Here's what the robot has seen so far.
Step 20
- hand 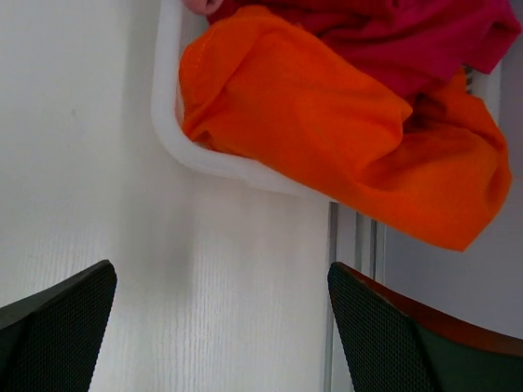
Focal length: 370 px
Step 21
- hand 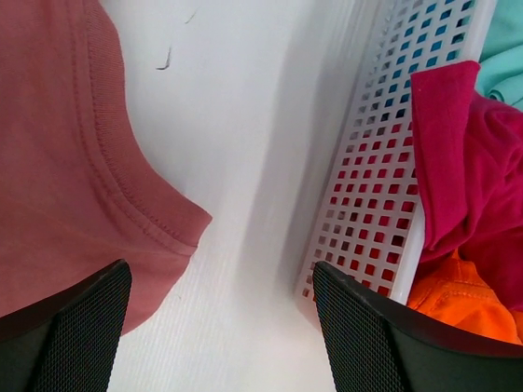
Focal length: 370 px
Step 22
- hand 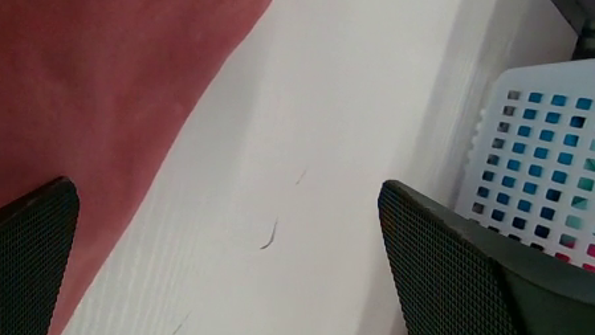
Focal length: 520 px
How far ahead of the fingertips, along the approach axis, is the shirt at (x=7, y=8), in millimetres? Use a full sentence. The approach depth from the fingertips to the shirt at (x=7, y=8) is about 27mm.
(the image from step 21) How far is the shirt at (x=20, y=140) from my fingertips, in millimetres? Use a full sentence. Distance from the claw tips to the shirt at (x=20, y=140) is estimated at 114mm.
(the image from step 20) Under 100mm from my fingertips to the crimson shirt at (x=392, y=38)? no
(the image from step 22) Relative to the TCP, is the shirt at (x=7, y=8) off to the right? no
